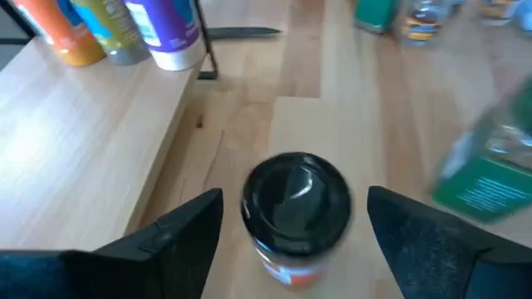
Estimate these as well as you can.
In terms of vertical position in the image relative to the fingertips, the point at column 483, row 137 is further up.
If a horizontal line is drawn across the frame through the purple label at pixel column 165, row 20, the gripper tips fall below it.
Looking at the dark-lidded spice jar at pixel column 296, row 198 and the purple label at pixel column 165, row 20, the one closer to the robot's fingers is the dark-lidded spice jar.
